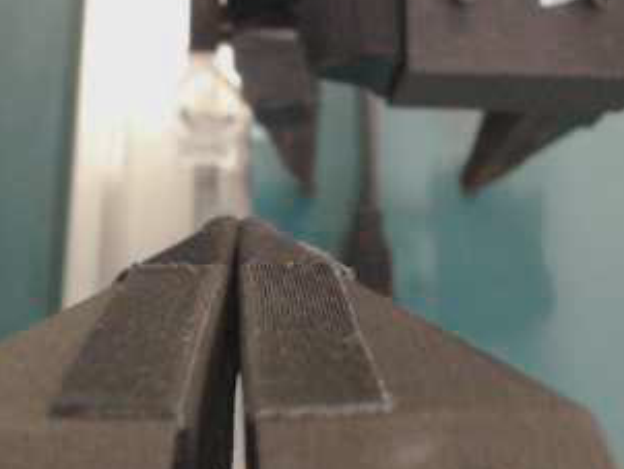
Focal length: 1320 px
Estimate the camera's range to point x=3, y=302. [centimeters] about 43.8 centimetres
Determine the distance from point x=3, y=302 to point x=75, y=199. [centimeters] about 4.3 centimetres
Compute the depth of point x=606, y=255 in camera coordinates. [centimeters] about 45.9 centimetres
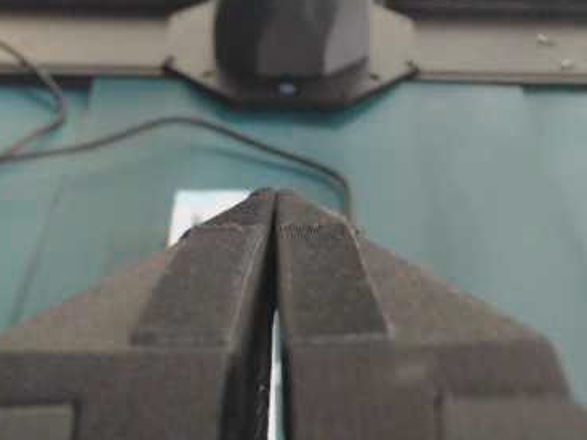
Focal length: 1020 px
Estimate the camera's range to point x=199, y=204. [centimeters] about 62.7 centimetres
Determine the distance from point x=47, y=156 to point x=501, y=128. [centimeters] about 31.3 centimetres
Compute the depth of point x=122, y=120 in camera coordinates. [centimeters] about 71.1 centimetres
